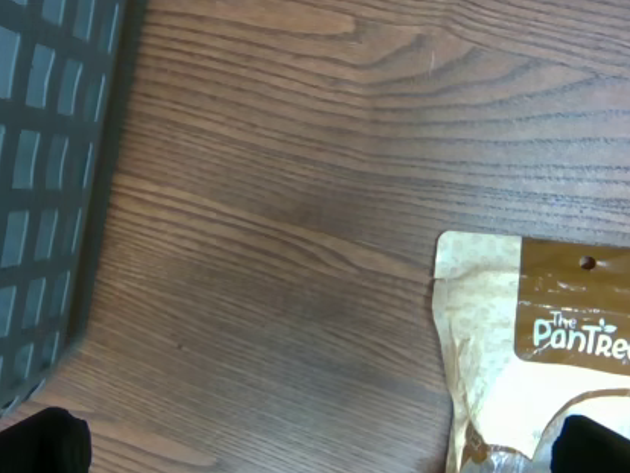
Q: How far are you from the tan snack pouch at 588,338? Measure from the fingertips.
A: The tan snack pouch at 588,338 is located 20.4 centimeters from the end effector's fingertips.
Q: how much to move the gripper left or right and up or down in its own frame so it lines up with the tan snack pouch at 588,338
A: To center the tan snack pouch at 588,338 on the tool axis, the gripper moves 13.7 centimeters right and 7.0 centimeters down.
